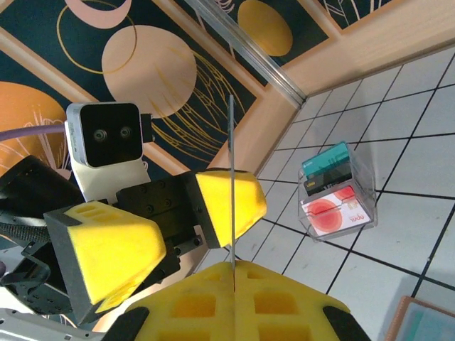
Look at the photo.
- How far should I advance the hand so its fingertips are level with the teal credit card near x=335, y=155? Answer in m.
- ~0.337m
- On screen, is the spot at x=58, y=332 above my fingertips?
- No
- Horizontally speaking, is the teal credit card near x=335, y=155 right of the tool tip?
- Yes
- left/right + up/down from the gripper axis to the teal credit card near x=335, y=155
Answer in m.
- Right 0.166m, down 0.098m
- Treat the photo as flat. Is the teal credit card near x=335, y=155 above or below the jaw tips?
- Above
